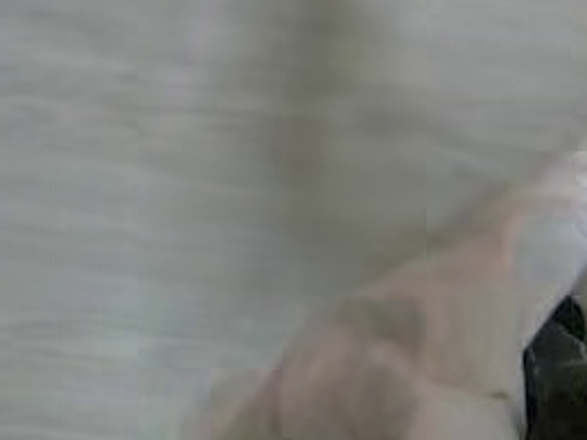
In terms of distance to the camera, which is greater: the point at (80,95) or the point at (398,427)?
I'd go with the point at (80,95).
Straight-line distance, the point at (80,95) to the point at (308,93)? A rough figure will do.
Straight line: 153 millimetres.
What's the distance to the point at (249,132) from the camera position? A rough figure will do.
About 632 millimetres.
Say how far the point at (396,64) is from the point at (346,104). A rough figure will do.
Around 43 millimetres.
